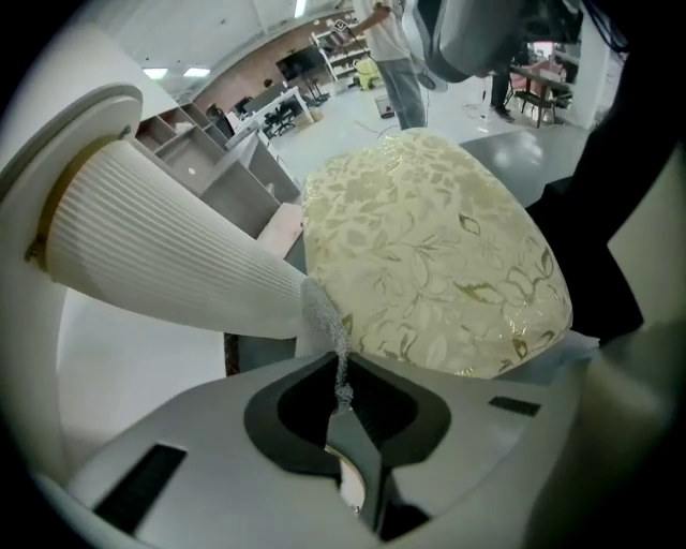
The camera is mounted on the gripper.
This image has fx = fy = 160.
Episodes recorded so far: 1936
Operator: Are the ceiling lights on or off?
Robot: The ceiling lights are on.
Operator: Between the surface at (x=401, y=377) and the surface at (x=467, y=160), what's closest to the camera?
Robot: surface at (x=401, y=377)
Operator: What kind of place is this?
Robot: It is a bright indoor workspace with a pale floor, desks and shelves.
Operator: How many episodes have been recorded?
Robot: 1936 episodes
Operator: Distance from camera: which is greater, the surface at (x=286, y=135) or the surface at (x=358, y=334)?
Robot: surface at (x=286, y=135)
Operator: how far away is the point at (x=429, y=247) from the camera in this shot
(Unit: centimetres)
Robot: 12.6
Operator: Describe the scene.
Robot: A gripper is in the foreground, near a pleated white piece on the left and a shiny cream cushion-like object with a floral pattern. Behind them is a bright room with grey shelving, desks and chairs. A person in jeans stands in the background, with their head out of view.
